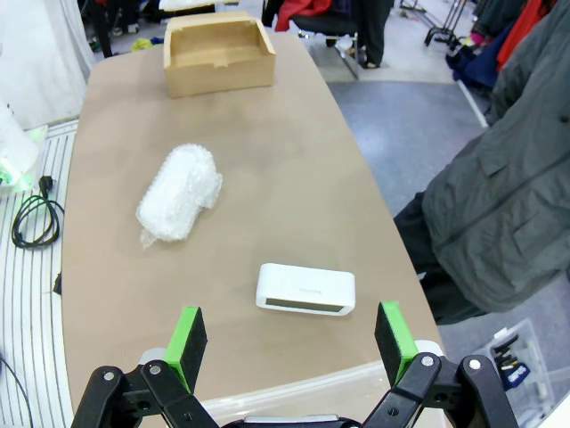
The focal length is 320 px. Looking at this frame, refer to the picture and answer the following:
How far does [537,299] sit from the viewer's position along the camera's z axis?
60.11 inches

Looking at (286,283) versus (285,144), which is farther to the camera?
(285,144)

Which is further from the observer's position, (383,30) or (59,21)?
(383,30)

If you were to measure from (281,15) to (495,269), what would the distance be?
6.682ft

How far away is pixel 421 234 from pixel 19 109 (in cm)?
214.5

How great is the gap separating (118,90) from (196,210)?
1.445 ft

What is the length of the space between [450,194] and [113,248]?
646mm

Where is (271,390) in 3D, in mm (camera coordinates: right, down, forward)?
(-16, 192, 333)

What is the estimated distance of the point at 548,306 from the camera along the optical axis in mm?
1513

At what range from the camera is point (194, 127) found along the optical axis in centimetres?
63.8

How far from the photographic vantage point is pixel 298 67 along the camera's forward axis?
0.77m

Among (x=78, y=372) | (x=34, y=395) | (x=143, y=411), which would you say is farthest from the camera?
(x=34, y=395)

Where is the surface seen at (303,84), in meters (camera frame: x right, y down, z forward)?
(0.042, -0.328, 0.737)

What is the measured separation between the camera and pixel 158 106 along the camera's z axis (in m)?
0.66

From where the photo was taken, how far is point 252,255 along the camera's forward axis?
0.52m

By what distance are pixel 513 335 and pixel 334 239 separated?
4.711 feet

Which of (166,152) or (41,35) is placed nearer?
(166,152)

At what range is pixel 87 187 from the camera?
0.55m

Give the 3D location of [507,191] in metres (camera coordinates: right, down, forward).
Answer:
(0.381, -0.050, 0.467)

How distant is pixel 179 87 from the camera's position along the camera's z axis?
654 millimetres

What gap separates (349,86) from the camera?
216.2 centimetres

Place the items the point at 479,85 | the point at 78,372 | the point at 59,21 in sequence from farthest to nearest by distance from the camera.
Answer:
the point at 479,85 > the point at 59,21 > the point at 78,372

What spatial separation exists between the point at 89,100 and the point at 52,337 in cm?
55.8
